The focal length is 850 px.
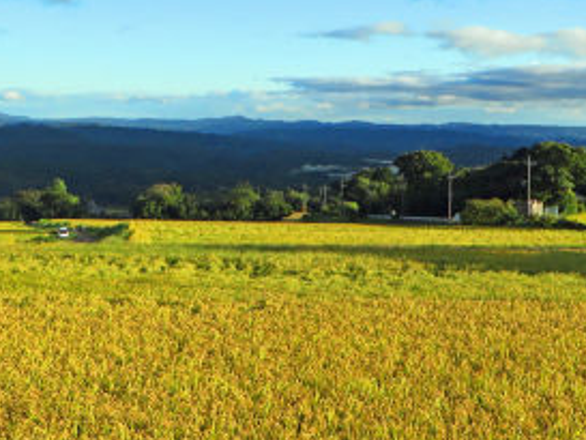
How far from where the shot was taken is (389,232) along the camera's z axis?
65746 mm

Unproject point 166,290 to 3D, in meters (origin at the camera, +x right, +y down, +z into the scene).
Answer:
(-3.89, 2.19, 25.80)

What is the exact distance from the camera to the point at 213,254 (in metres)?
39.3

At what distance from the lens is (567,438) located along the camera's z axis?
11.2 m

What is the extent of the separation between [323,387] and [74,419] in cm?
412

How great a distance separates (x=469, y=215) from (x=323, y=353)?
2720 inches

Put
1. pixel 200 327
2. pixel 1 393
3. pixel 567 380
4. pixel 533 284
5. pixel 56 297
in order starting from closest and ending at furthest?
pixel 1 393 < pixel 567 380 < pixel 200 327 < pixel 56 297 < pixel 533 284

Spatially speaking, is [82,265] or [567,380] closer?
[567,380]

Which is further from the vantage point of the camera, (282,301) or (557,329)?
(282,301)

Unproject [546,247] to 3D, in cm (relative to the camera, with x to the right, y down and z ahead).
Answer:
(1409, 157, 5162)

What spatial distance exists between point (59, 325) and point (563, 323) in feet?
38.0

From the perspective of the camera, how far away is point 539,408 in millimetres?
12675

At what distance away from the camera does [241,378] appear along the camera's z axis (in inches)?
536

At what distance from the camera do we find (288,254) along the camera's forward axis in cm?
4059

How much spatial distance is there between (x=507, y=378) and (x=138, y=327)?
25.1 feet

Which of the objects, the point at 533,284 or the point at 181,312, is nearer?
the point at 181,312

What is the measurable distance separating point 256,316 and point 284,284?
326 inches

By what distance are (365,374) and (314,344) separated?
271 centimetres

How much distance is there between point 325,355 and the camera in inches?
622

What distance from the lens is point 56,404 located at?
11.5 m

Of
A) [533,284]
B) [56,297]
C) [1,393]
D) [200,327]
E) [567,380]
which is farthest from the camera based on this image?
[533,284]

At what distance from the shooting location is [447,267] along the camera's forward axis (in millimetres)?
36330

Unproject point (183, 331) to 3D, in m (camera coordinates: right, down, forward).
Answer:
(-2.32, 2.36, 17.80)
